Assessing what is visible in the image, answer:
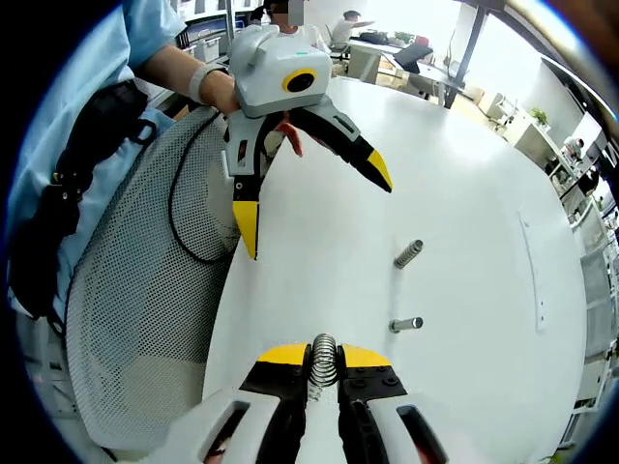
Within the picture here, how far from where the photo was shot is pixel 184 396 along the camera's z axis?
0.17m

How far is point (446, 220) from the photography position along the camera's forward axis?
290mm

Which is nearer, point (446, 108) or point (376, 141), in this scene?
point (376, 141)

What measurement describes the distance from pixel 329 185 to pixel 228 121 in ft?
0.61

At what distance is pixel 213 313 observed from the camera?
0.25 m

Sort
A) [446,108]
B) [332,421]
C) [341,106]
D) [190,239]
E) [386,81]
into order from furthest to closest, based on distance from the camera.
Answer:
[386,81] > [446,108] > [341,106] > [190,239] > [332,421]

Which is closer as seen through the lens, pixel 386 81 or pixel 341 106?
pixel 341 106

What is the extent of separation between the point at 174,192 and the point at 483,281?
1.493ft

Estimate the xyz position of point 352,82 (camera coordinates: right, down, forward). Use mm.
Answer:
(111, -553, 518)

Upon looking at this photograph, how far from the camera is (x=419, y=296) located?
0.24m

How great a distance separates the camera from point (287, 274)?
243 millimetres

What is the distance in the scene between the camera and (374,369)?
0.08m

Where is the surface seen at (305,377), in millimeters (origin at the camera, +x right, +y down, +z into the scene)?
(-6, 56, 76)

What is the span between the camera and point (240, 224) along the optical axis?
15.3 centimetres

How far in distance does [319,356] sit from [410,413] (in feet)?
0.19

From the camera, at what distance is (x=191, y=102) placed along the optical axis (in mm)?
1067

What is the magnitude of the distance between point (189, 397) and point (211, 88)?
1.207ft
